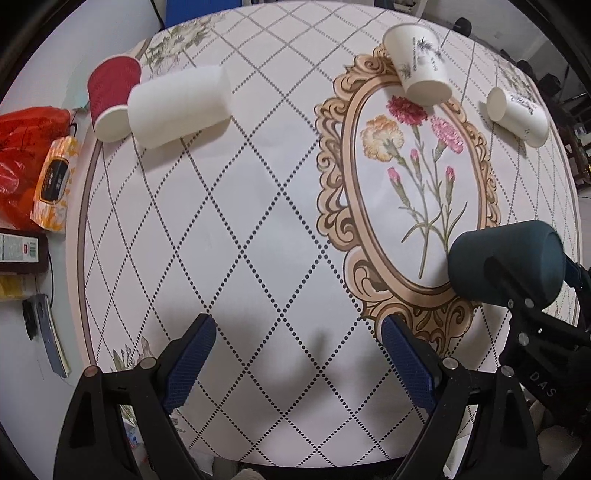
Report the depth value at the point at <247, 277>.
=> The camera is 19 centimetres from the point at <247, 277>.
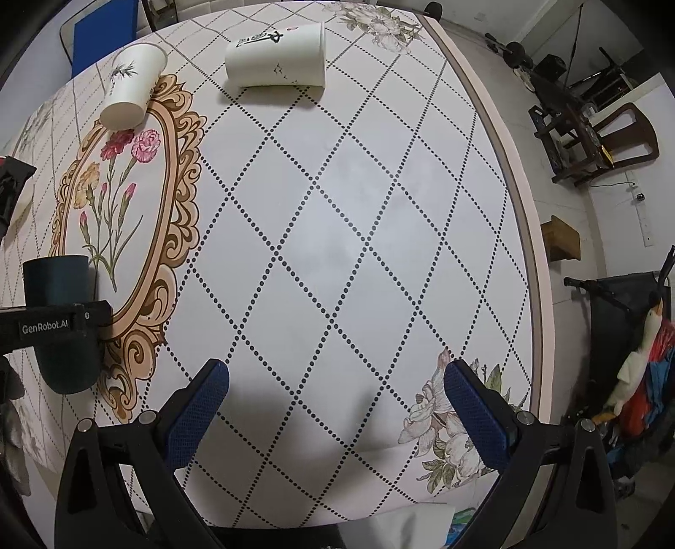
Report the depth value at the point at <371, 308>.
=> The camera is 19 centimetres from the point at <371, 308>.
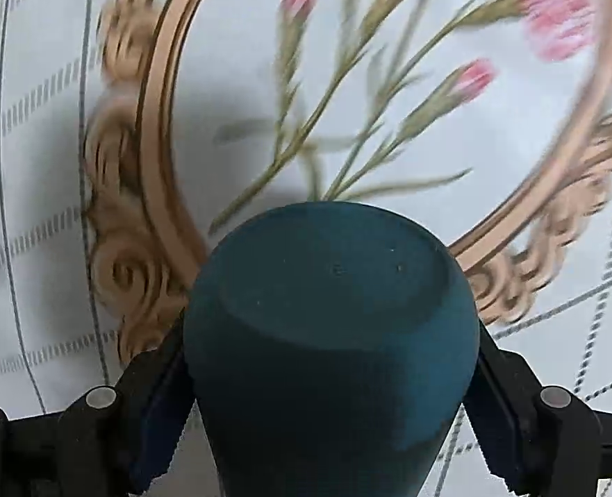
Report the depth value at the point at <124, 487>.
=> The camera is 7 centimetres from the point at <124, 487>.
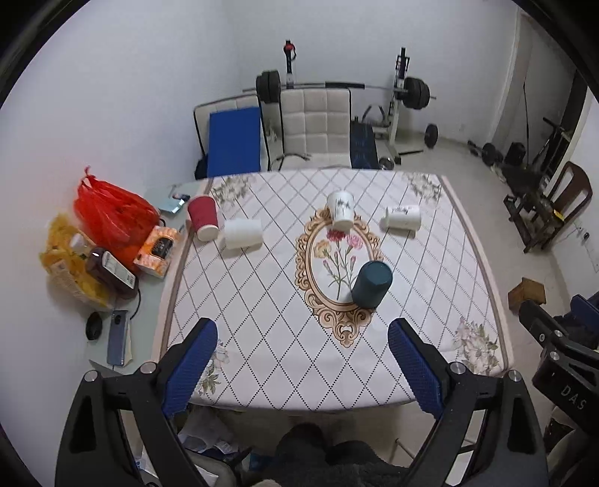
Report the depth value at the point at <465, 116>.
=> The camera is 183 centimetres from the point at <465, 116>.
